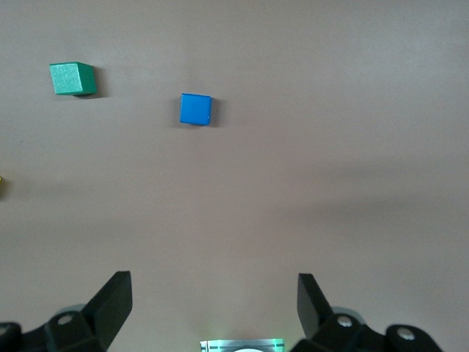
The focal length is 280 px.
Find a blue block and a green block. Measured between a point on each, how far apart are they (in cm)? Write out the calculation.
Blue block: at (196, 106), depth ≈ 48.3 cm
Green block: at (72, 77), depth ≈ 47.0 cm
Gap across the image ≈ 21.1 cm
Depth gap = 48.3 − 47.0 = 1.3 cm
Straight-line distance = √(gap across the image² + depth gap²) = √(21.1² + 1.3²) = 21.1 cm
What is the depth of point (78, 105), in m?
0.53
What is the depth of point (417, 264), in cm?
61.0
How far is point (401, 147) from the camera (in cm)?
55.0
